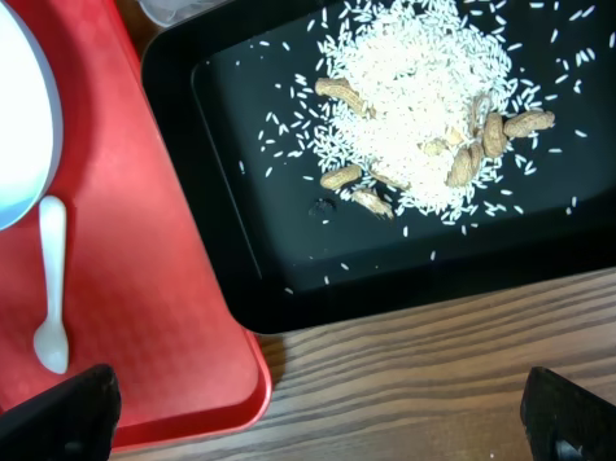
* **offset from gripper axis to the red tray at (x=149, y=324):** 13.4 cm to the left; 12.9 cm down
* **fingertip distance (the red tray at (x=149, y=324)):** 26.8 cm
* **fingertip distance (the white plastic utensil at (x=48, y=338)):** 33.9 cm
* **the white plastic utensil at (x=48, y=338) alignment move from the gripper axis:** 22.5 cm to the left; 15.2 cm down
